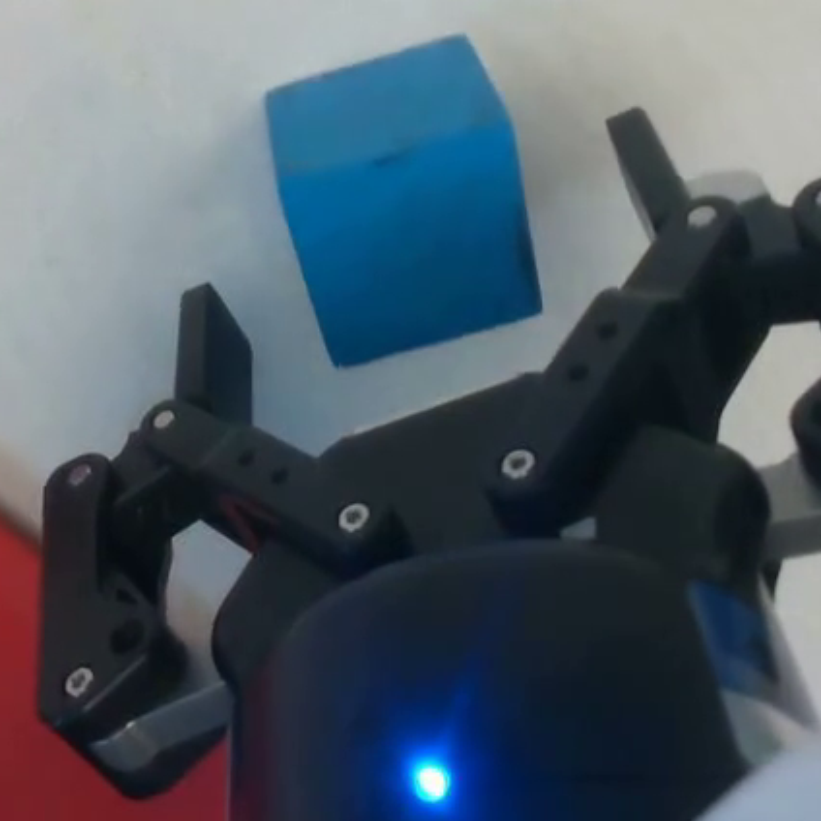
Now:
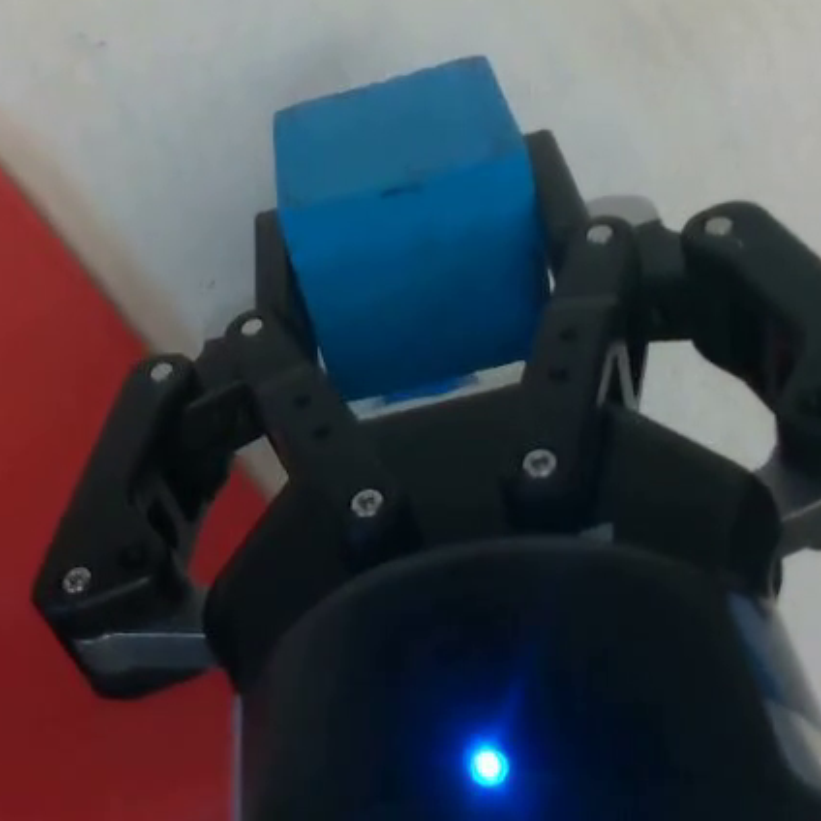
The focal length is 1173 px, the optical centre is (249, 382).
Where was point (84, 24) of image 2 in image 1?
out of view
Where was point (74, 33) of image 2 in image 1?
out of view
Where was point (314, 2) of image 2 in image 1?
[152, 130]
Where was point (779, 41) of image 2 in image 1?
[740, 86]
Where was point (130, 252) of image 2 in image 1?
out of view
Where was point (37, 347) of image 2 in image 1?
out of view
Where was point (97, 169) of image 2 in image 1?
out of view
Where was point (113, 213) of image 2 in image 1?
out of view
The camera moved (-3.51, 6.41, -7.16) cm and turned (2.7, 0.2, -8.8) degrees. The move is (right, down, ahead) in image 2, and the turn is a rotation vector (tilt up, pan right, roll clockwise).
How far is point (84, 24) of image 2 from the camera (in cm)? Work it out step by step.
In image 1: out of view, so can't triangulate
Depth ≈ 35.9 cm
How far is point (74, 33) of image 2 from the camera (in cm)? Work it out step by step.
In image 1: out of view, so can't triangulate
Depth ≈ 36.1 cm
